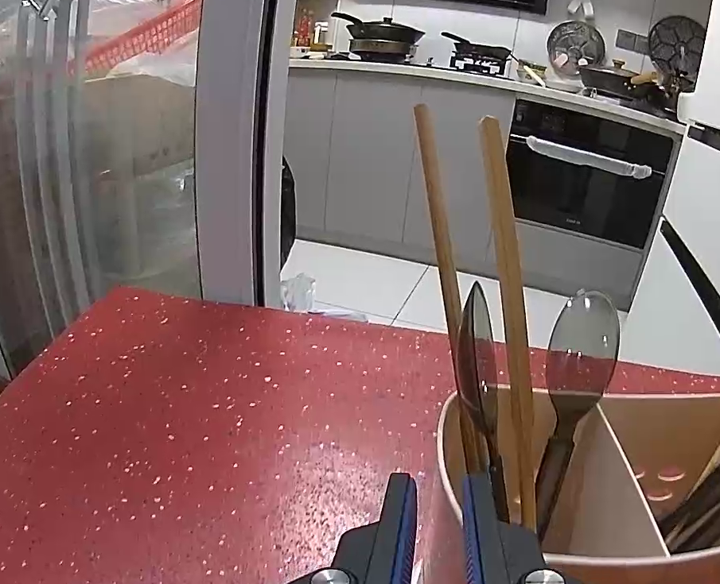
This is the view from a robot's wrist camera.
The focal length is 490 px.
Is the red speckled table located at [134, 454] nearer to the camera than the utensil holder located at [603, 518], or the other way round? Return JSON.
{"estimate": "utensil holder"}
